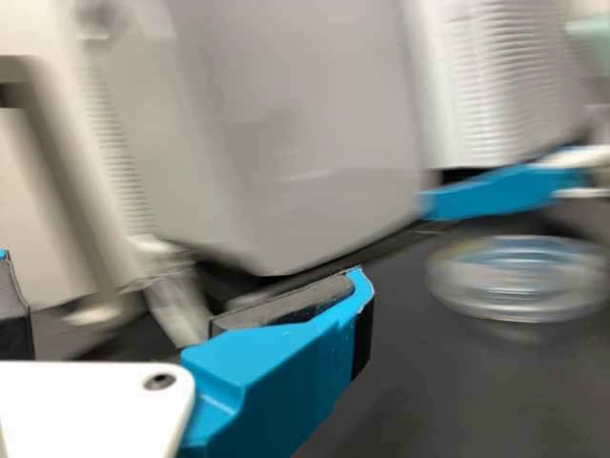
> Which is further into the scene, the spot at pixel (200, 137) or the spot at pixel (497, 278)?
The spot at pixel (200, 137), I'd say.
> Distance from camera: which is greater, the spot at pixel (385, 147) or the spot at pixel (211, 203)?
The spot at pixel (385, 147) is the farther one.
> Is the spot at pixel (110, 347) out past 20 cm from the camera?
Yep
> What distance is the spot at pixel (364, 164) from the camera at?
42.2 cm or so.
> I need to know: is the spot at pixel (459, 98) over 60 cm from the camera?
Nope
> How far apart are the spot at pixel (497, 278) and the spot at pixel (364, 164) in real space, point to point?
My estimate is 18.5 cm.
